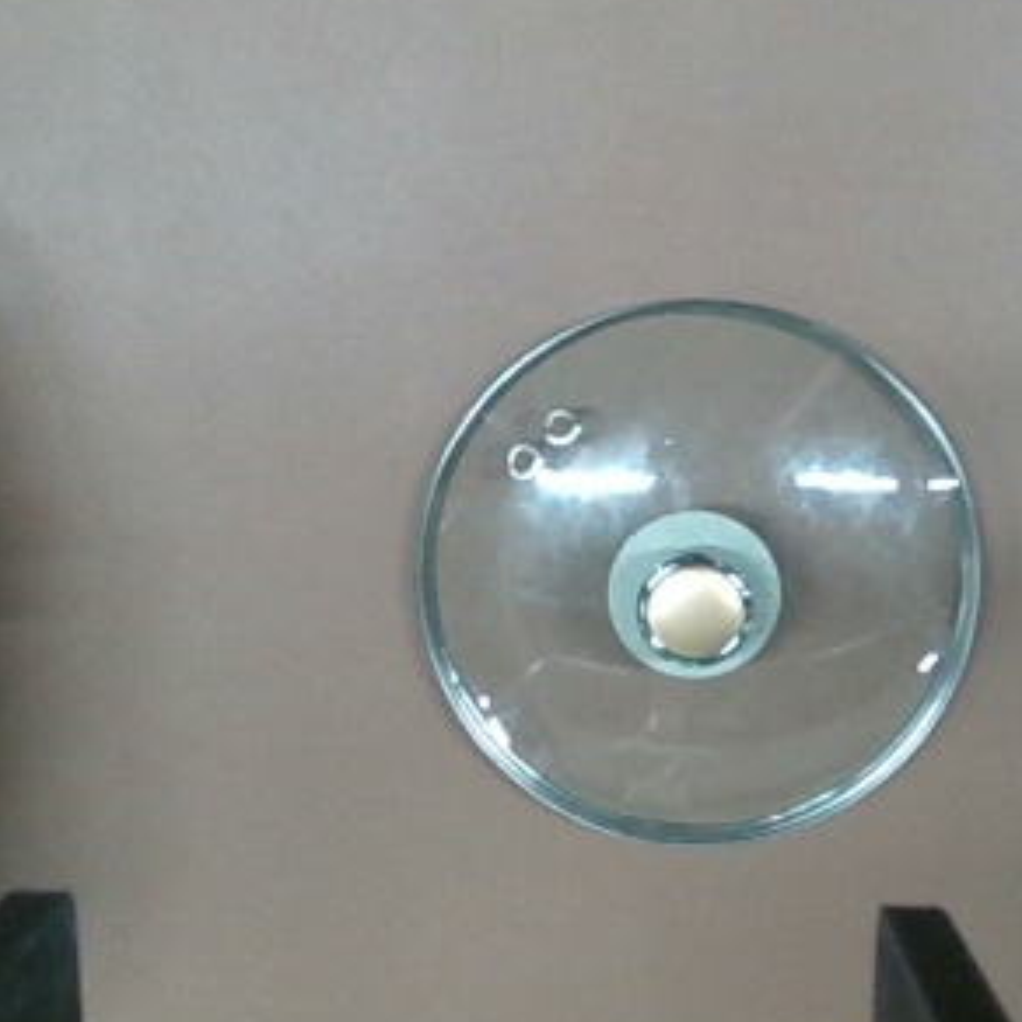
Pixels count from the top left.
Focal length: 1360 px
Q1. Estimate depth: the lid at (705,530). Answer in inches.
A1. 21.7 in

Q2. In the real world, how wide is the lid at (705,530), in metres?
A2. 0.239 m

